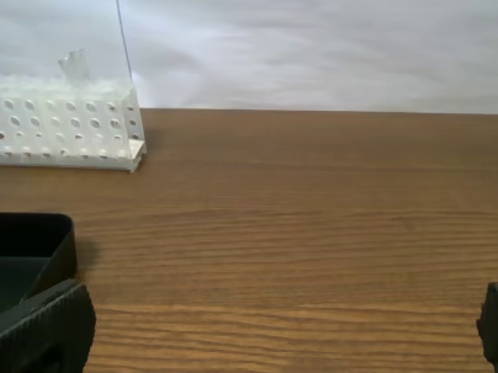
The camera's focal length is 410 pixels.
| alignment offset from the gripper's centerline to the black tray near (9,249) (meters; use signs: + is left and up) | [0.237, -0.137] |
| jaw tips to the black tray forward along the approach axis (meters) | 0.193 |
